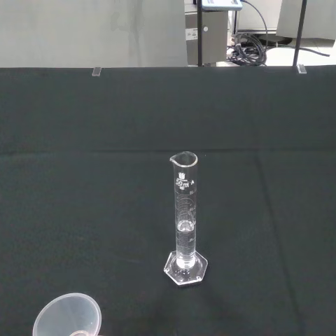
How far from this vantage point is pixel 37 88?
99.3 cm

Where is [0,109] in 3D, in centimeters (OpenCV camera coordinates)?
(-34.9, -12.3, 92.7)

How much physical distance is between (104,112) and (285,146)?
0.380m

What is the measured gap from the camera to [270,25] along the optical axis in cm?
260.3

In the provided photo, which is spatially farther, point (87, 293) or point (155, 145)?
point (155, 145)

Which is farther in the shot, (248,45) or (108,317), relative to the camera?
(248,45)

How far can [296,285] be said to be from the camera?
0.573 metres

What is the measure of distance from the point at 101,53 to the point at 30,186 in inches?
56.43

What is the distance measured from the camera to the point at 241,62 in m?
2.491

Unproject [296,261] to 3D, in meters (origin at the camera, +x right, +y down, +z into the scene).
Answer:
(0.184, 0.134, 0.603)

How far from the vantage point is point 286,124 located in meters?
0.861

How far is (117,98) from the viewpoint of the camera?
950 millimetres

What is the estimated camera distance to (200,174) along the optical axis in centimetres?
75.0

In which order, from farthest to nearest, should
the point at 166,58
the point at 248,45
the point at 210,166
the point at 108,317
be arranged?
the point at 248,45, the point at 166,58, the point at 210,166, the point at 108,317

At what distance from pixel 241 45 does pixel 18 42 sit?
4.359 ft

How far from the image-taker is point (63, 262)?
2.025 ft

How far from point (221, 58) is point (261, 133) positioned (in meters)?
1.544
